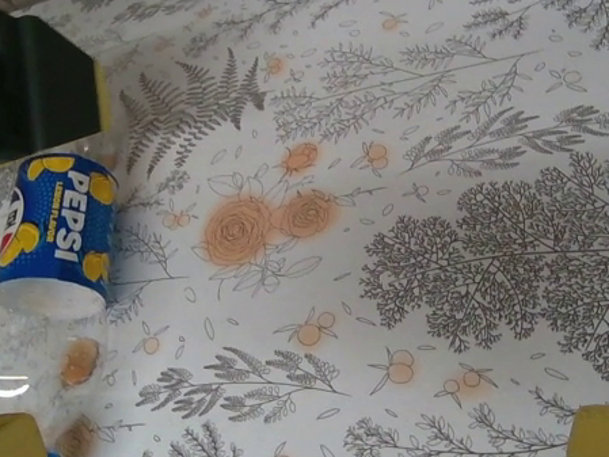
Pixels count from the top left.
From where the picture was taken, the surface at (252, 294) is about 278 millimeters away.
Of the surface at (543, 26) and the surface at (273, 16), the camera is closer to the surface at (543, 26).
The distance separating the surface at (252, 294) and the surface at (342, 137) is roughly 104 millimeters.
